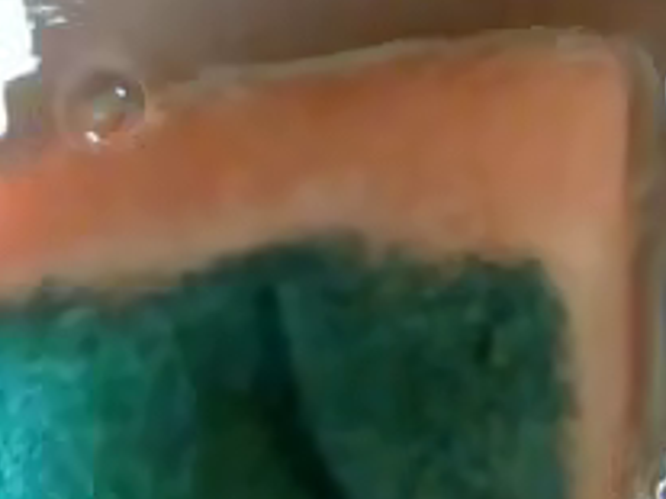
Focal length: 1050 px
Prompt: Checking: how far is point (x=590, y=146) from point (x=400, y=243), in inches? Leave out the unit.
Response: 0.6

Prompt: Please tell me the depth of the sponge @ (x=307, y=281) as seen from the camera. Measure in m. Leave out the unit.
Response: 0.067

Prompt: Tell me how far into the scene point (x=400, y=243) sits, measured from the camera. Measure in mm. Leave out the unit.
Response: 67

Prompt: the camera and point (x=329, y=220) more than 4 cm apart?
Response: yes

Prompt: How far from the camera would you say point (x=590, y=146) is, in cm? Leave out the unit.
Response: 6.8

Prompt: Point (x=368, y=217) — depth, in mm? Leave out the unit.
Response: 67

